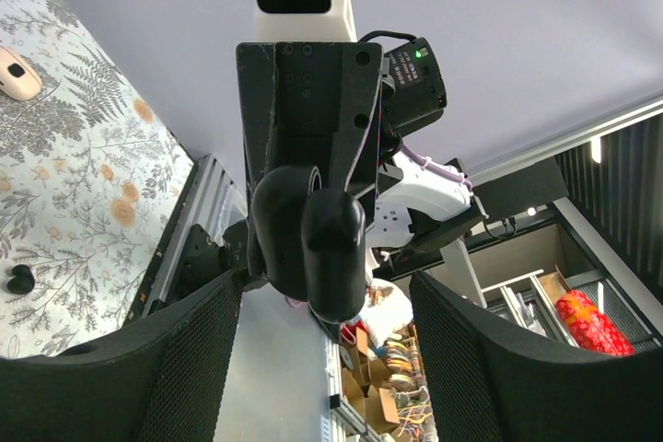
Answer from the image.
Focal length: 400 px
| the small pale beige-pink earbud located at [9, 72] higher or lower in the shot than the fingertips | higher |
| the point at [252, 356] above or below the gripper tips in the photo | below |
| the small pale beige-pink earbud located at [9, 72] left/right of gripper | left |
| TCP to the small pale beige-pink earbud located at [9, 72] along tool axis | 29.3 centimetres |
